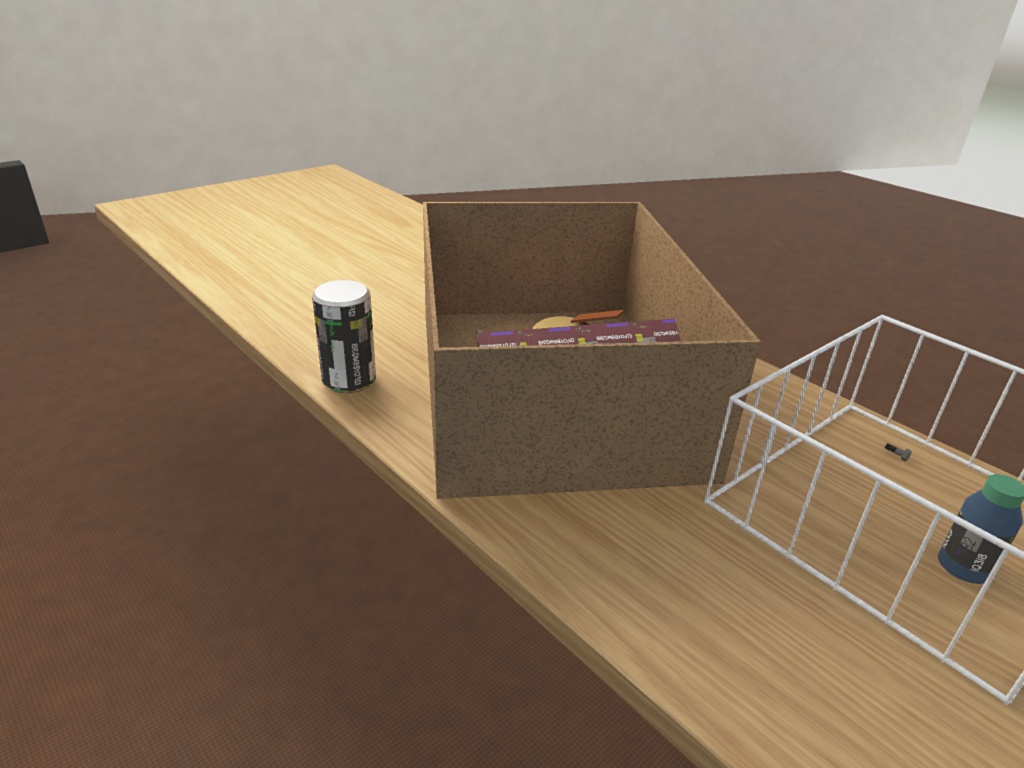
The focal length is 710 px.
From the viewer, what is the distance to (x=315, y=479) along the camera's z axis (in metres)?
1.956

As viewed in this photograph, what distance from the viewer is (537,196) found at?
4143 millimetres

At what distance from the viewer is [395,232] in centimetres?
132.3

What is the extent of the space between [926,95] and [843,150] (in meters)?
0.655

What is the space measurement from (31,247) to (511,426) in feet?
11.115

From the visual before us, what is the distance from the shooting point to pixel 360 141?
383.3 centimetres

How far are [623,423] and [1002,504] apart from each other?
327 millimetres

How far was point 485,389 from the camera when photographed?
64.8 cm

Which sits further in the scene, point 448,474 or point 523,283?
point 523,283

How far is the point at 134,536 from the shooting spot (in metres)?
1.748

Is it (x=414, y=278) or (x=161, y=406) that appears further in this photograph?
(x=161, y=406)

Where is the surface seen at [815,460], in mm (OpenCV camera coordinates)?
(336, 85, 791)

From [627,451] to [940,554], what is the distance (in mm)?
303

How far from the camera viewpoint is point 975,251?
3688 mm

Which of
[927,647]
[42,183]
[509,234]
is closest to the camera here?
[927,647]

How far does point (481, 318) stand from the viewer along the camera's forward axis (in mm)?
1038

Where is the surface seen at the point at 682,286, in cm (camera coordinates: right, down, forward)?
(19.9, -11.4, 83.5)

